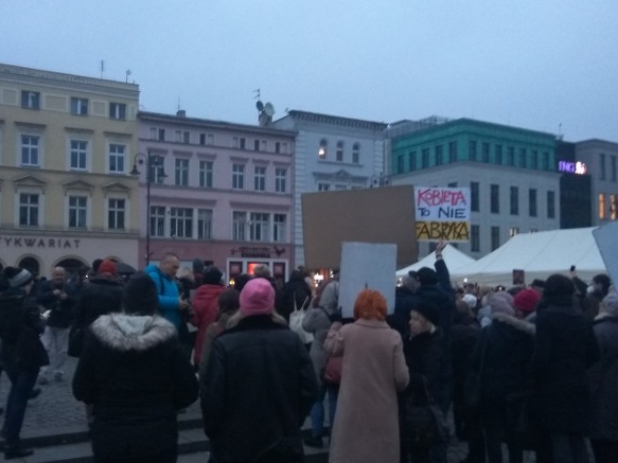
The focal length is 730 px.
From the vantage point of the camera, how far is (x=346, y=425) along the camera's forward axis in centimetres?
567

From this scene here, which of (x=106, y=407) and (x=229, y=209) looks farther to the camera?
(x=229, y=209)

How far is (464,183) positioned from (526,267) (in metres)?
33.2

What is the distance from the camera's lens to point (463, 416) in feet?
26.9

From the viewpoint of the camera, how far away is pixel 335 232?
352 inches

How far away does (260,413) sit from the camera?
4278mm

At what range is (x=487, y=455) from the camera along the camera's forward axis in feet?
25.5

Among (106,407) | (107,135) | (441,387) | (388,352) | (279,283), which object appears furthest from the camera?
(107,135)

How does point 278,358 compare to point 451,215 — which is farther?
point 451,215

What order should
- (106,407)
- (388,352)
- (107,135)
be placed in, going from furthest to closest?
(107,135), (388,352), (106,407)

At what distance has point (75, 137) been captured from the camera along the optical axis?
40.5m

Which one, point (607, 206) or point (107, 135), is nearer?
point (107, 135)

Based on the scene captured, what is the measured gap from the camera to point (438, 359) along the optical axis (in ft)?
20.9

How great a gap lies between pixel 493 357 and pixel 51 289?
6517 mm

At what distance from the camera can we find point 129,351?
13.0 feet

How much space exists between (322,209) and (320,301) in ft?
4.28

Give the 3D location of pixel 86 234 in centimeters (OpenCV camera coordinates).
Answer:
(-1253, 18, 4043)

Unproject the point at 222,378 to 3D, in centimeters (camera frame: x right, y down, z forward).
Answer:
(-52, 88, 432)

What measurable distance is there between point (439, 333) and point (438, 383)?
0.78 m

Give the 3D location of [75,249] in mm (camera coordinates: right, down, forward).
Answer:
(-13068, 1006, 40192)

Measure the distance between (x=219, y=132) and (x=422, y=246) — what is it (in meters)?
15.8

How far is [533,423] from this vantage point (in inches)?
276

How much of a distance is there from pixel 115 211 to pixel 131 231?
1.52 metres
